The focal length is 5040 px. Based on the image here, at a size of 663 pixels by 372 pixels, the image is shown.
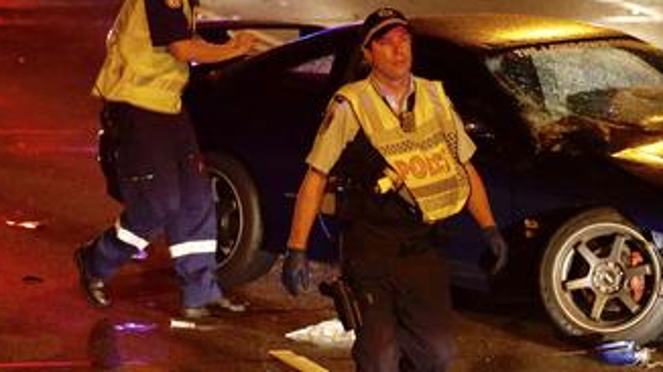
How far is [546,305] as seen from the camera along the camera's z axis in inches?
765

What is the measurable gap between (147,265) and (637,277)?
142 inches

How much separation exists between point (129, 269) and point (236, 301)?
4.74ft

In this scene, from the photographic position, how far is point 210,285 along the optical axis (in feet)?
66.2

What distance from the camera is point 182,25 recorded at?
1935 cm

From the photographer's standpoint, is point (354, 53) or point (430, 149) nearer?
point (430, 149)

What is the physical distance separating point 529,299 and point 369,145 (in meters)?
4.94

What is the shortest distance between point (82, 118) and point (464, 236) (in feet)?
30.1

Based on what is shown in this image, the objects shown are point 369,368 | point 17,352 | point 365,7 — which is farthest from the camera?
point 365,7

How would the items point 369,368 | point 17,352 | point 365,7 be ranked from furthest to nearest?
1. point 365,7
2. point 17,352
3. point 369,368

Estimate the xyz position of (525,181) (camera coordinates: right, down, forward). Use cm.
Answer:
(76, -2, 1960)

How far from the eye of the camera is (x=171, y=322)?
20.1 meters

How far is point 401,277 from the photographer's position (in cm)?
1524

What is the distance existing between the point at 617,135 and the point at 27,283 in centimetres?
275

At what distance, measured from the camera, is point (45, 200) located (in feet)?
80.1

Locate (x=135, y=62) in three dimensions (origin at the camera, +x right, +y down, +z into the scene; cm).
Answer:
(-76, -48, 1956)

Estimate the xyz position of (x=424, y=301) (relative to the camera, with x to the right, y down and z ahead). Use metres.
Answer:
(0.28, 0.35, 15.30)

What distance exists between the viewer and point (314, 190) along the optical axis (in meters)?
15.6

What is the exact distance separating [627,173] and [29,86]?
38.8 feet

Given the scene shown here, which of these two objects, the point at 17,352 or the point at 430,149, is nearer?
the point at 430,149

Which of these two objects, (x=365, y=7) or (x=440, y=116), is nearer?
(x=440, y=116)

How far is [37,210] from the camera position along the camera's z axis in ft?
78.7

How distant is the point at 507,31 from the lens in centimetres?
2103
